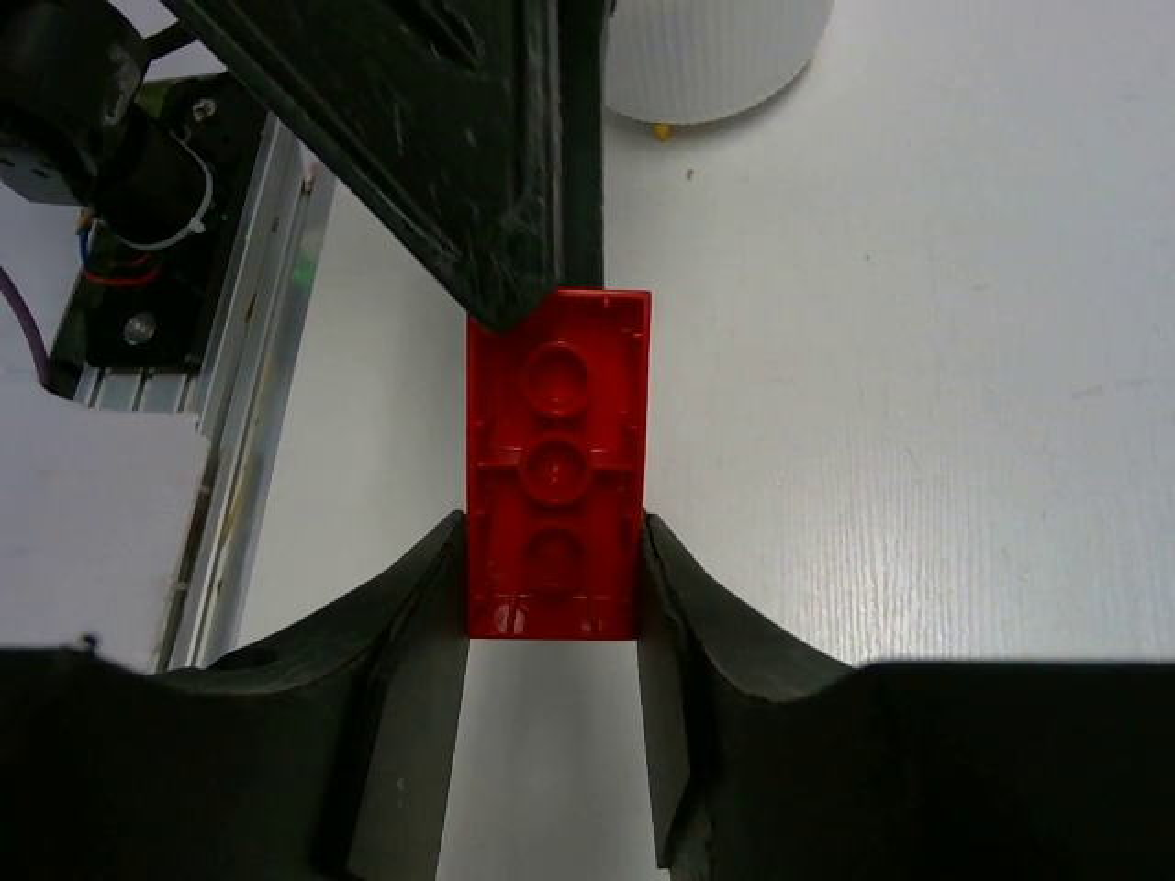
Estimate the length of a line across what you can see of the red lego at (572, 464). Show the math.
Physical span ≈ 3.1 cm
Endpoints: (468, 461), (642, 466)
Span in pixels = √((642 - 468)² + (466 - 461)²) = 174 px
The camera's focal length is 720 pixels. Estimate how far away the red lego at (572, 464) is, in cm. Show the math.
Depth = focal length × physical span / span in pixels = 720 × 3.1 / 174 = 12.8 cm
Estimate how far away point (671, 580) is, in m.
0.10
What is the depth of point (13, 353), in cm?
42.5
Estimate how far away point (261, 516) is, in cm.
37.0
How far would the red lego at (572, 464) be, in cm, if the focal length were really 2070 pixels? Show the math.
Depth = focal length × physical span / span in pixels = 2070 × 3.1 / 174 = 36.9 cm
